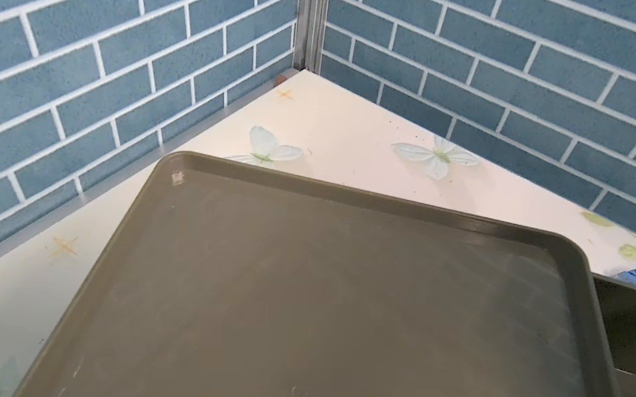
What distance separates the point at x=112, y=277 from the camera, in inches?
6.7 inches
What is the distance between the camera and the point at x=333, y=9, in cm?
73.3 centimeters
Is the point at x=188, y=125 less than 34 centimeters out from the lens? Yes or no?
no
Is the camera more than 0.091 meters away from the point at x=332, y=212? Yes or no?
yes
